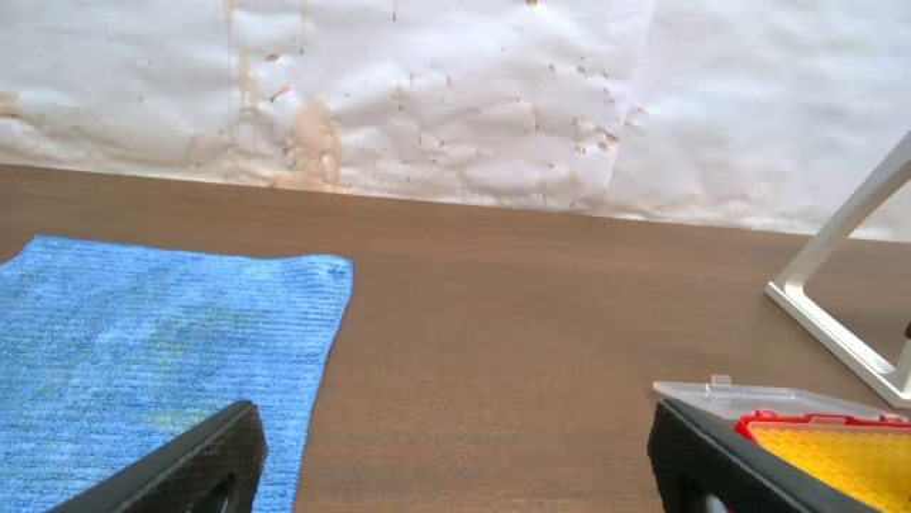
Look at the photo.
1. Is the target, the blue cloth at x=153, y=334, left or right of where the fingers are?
Left!
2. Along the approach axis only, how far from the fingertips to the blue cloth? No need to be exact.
Something like 19 centimetres.
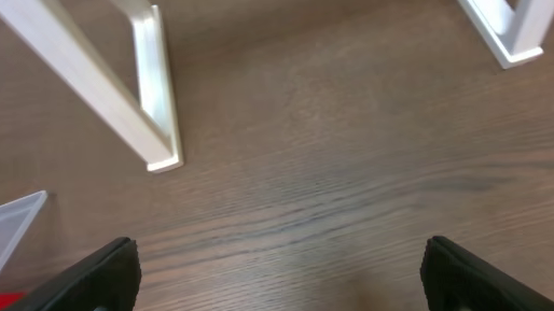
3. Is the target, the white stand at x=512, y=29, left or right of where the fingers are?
Right!
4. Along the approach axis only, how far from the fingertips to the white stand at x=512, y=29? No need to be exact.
Something like 18 centimetres.
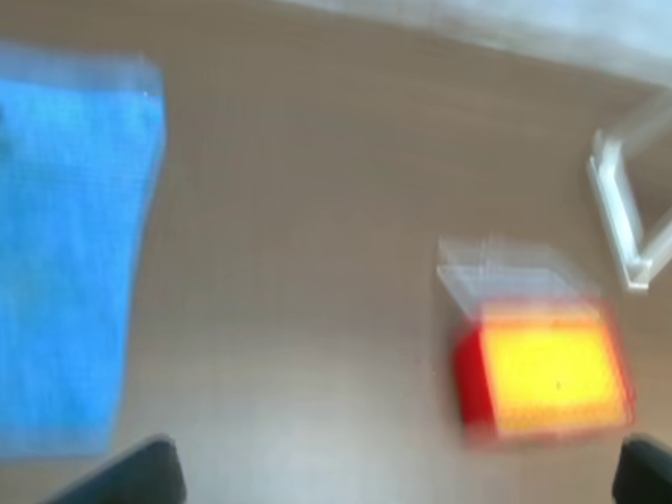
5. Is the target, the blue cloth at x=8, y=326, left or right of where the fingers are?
Left!
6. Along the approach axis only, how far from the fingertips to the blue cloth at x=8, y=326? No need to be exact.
Something like 21 centimetres.
